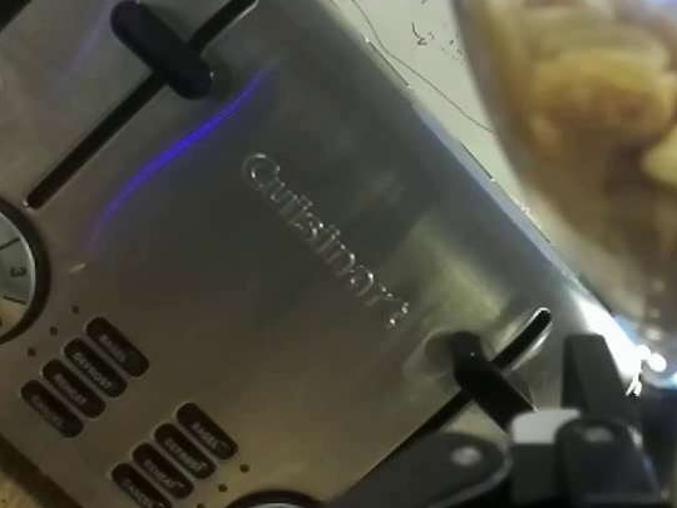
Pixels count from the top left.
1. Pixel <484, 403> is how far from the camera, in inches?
11.3 inches
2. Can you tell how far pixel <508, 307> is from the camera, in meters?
0.300 meters
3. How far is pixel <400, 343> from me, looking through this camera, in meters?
0.304 meters
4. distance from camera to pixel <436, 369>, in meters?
0.304 meters
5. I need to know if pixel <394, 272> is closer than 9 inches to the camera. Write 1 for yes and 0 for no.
0
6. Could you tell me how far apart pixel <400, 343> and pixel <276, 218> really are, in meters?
0.057 meters
